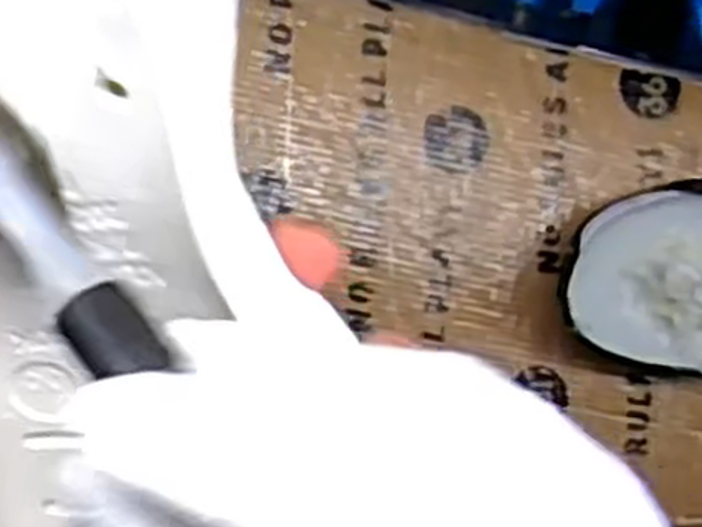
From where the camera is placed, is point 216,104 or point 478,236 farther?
point 478,236

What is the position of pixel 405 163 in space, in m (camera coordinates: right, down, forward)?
(0.028, -0.050, 0.587)

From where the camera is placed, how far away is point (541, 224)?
0.60m

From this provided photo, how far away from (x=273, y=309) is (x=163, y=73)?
0.164ft

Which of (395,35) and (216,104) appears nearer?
(216,104)

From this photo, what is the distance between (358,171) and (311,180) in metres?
0.02

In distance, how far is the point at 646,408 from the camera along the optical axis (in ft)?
1.97

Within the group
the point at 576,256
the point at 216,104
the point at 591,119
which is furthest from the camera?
the point at 591,119

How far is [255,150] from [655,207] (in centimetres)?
20.0

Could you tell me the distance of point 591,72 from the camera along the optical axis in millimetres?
595

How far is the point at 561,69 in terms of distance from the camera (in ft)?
1.95

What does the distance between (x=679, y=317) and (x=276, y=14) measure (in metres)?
0.25

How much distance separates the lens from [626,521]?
0.21 metres

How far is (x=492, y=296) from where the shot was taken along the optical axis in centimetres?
59.5

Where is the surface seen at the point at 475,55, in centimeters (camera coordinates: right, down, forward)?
(6.4, -10.5, 59.5)

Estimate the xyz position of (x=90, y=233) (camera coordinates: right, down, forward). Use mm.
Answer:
(-51, -6, 237)

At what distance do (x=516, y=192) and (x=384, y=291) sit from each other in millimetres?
84

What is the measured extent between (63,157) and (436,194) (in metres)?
0.37

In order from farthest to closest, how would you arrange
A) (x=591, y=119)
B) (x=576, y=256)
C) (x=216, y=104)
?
(x=591, y=119) > (x=576, y=256) > (x=216, y=104)

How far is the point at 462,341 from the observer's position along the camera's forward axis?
593mm

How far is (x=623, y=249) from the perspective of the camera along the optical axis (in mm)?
561

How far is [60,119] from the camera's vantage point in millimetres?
225
